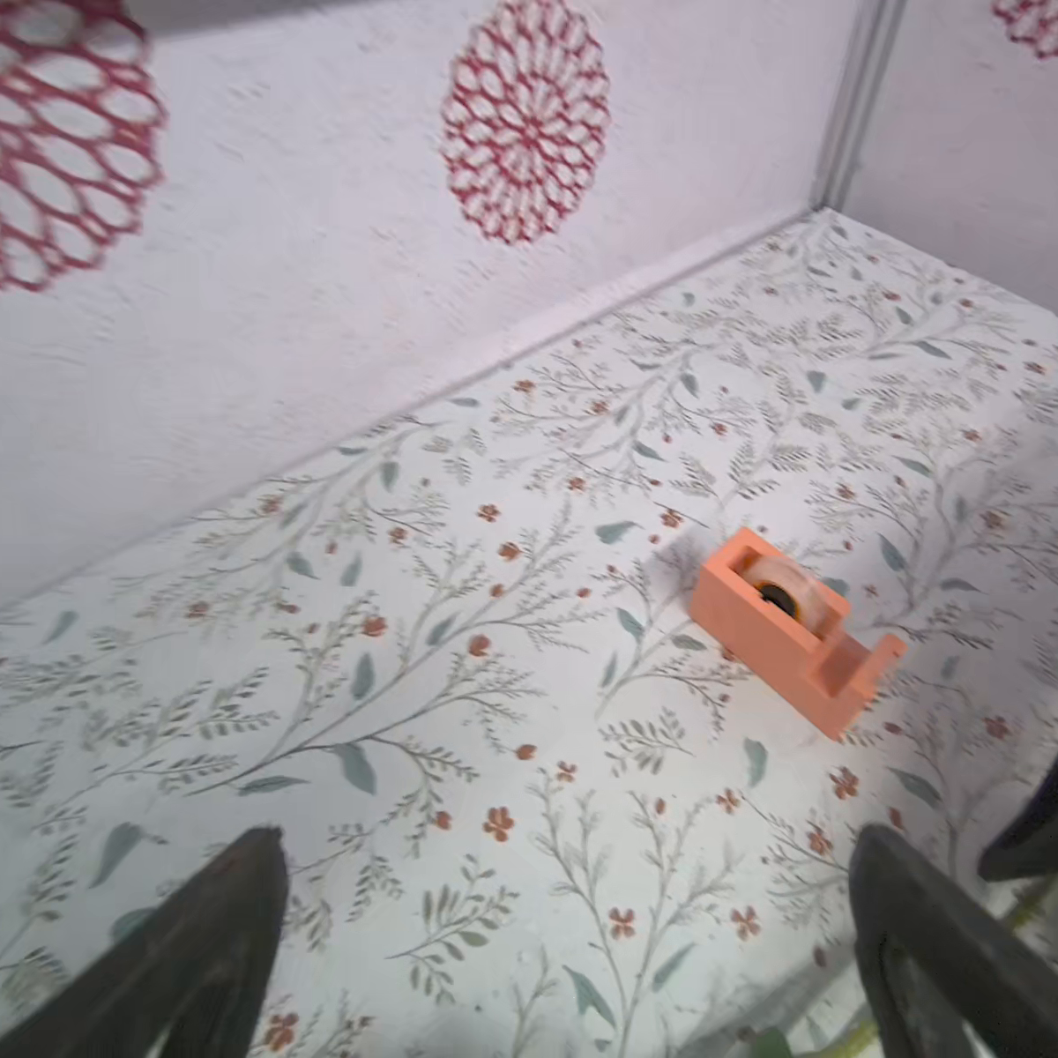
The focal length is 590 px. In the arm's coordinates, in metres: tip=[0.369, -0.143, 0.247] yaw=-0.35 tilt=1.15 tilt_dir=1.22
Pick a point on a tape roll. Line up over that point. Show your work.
Tape roll: pixel (772, 575)
Where the gripper would land: (588, 979)
Gap right in the image ≈ 0.112 m
Gap up in the image ≈ 0.178 m
Image right, in the arm's axes = (cos(yaw), sin(yaw)) = (cos(-0.35), sin(-0.35)) = (0.939, -0.343)
Image up, in the arm's axes = (-sin(yaw), cos(yaw)) = (0.343, 0.939)
Move = gap right × image right + gap up × image up = 0.112 × (0.939, -0.343) + 0.178 × (0.343, 0.939) = (0.166, 0.129) m
Target = tip + move = (0.369, -0.143) + (0.166, 0.129) = (0.535, -0.014) m
Distance to move = √(0.166² + 0.129²) = 0.210 m
Lined up before moving (within 0.02 m)? 0.210 ≥ 0.02, so no
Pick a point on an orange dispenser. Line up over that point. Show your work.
Orange dispenser: pixel (819, 666)
Where the gripper would land: (588, 979)
Gap right in the image ≈ 0.136 m
Gap up in the image ≈ 0.135 m
Image right, in the arm's axes = (cos(yaw), sin(yaw)) = (cos(-0.35), sin(-0.35)) = (0.939, -0.343)
Image up, in the arm's axes = (-sin(yaw), cos(yaw)) = (0.343, 0.939)
Move = gap right × image right + gap up × image up = 0.136 × (0.939, -0.343) + 0.135 × (0.343, 0.939) = (0.174, 0.080) m
Target = tip + move = (0.369, -0.143) + (0.174, 0.080) = (0.543, -0.063) m
Distance to move = √(0.174² + 0.080²) = 0.192 m
Lined up before moving (within 0.02 m)? 0.192 ≥ 0.02, so no
